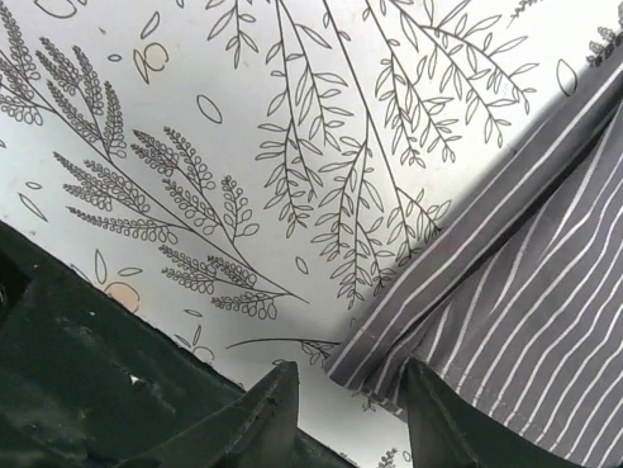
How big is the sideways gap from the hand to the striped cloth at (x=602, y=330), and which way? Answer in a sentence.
The left/right gap between the gripper fingers and the striped cloth at (x=602, y=330) measures 78 mm to the right.

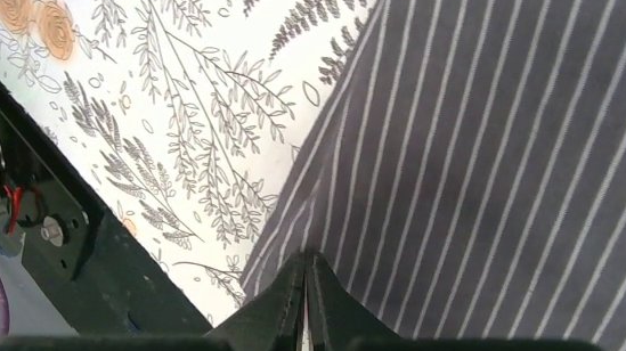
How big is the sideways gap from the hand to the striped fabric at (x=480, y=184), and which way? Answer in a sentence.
The left/right gap between the gripper fingers and the striped fabric at (x=480, y=184) measures 52 mm to the right.

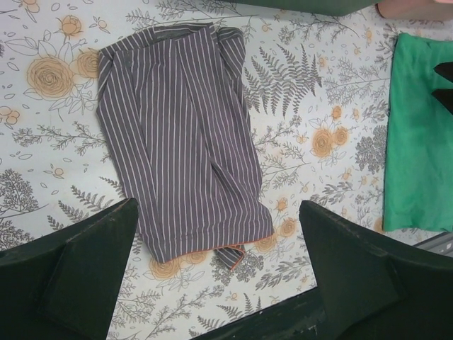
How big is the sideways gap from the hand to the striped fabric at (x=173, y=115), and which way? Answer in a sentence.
The left/right gap between the gripper fingers and the striped fabric at (x=173, y=115) measures 53 mm to the left.

